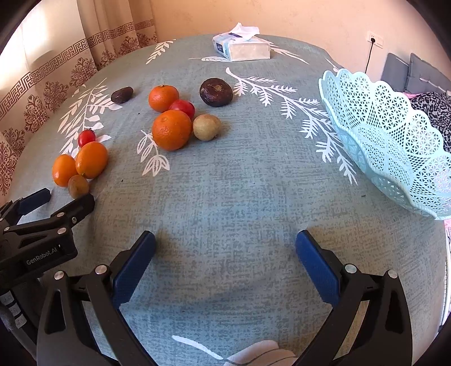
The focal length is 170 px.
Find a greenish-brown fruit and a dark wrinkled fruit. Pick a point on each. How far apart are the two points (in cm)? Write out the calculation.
Greenish-brown fruit: at (206, 127), depth ≈ 14.9 cm
Dark wrinkled fruit: at (216, 92), depth ≈ 18.2 cm
Gap in the image plane ≈ 5.7 cm
Depth gap = 18.2 - 14.9 = 3.3 cm
Distance = √(gap in the image plane² + depth gap²) = √(5.7² + 3.3²) = 6.6 cm
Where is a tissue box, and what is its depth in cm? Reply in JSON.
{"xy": [242, 46], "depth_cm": 25.8}
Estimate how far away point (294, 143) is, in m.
0.155
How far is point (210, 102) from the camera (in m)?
0.186
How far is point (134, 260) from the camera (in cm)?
7.7
